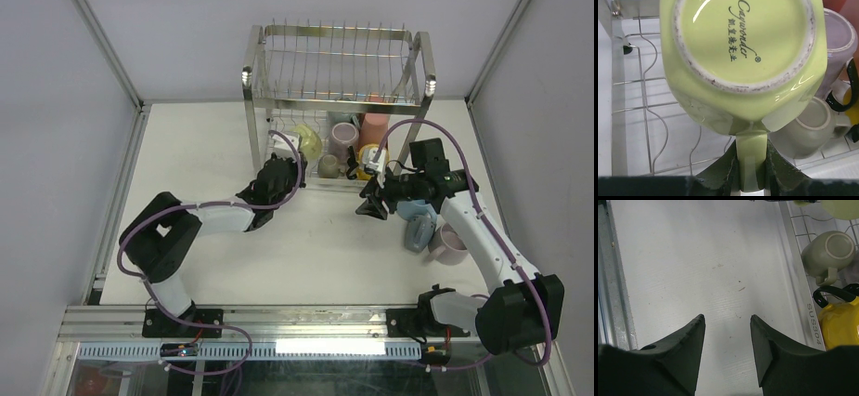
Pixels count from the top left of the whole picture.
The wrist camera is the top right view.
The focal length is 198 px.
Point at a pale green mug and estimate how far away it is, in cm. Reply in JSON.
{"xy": [745, 58], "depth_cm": 8.8}
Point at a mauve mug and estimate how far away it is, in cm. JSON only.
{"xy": [837, 46], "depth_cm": 19.5}
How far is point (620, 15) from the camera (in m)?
0.278
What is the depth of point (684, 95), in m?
0.087
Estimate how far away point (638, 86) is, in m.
0.296
